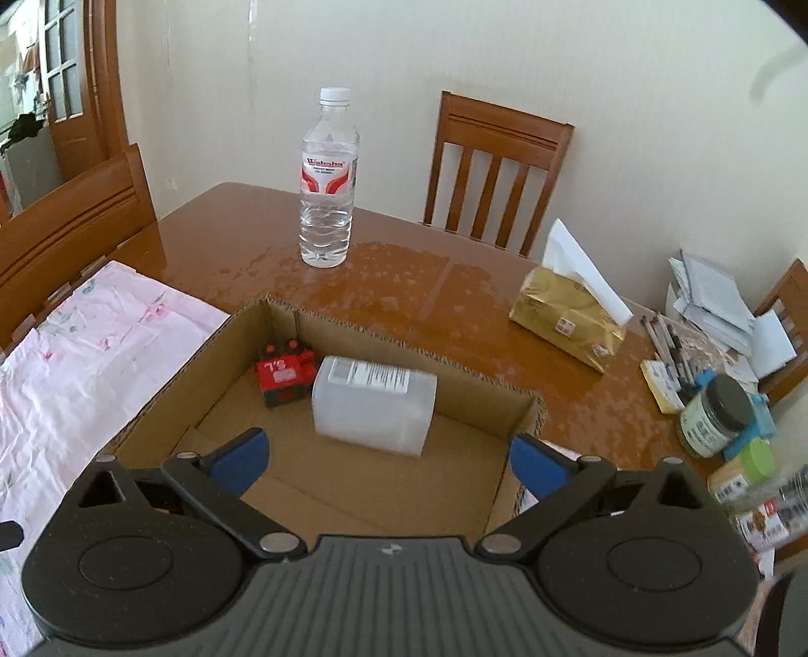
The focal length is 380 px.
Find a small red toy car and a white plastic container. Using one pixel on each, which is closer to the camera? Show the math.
Small red toy car: pixel (287, 368), depth ≈ 29.7 cm
White plastic container: pixel (371, 405), depth ≈ 25.1 cm
Compare the depths: 25.1 < 29.7
Closer: white plastic container
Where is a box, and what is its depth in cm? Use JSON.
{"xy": [554, 307], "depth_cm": 38.0}
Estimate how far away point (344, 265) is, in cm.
47.1
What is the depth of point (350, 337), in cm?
29.9
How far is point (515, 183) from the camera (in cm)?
98.2
